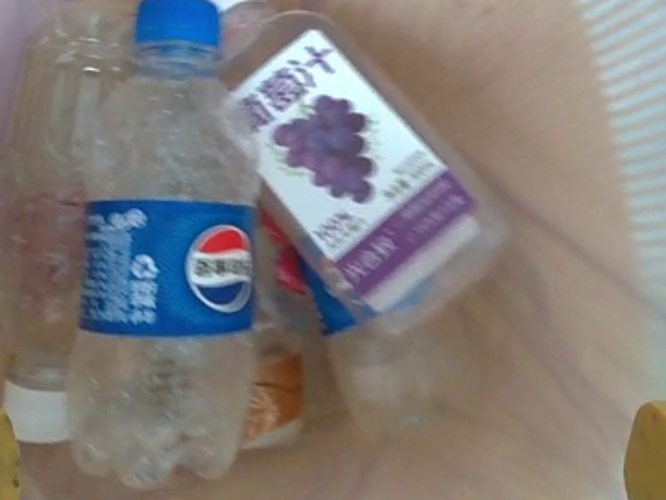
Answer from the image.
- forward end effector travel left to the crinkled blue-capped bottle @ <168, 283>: 11.4 cm
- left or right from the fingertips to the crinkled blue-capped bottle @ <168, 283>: Left
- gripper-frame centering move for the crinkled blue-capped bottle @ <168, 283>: 4.5 cm left / 5.3 cm down
